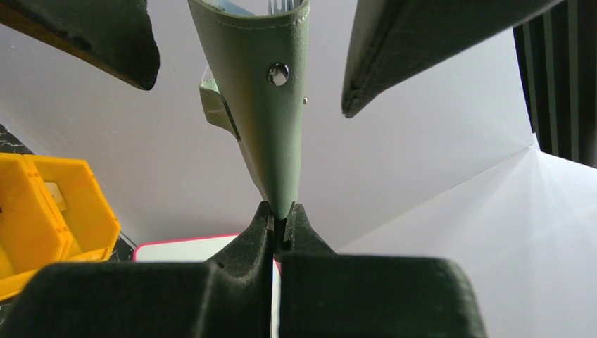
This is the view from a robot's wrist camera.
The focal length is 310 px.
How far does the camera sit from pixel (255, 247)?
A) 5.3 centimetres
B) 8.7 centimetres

B

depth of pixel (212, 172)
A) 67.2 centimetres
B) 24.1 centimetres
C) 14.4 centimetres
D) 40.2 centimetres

A

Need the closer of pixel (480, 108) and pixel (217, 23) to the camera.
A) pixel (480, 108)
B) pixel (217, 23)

B

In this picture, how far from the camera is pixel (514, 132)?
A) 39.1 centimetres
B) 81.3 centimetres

B

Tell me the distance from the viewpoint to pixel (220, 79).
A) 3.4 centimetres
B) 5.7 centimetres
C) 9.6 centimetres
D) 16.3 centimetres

C

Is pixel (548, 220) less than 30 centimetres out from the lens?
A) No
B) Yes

A

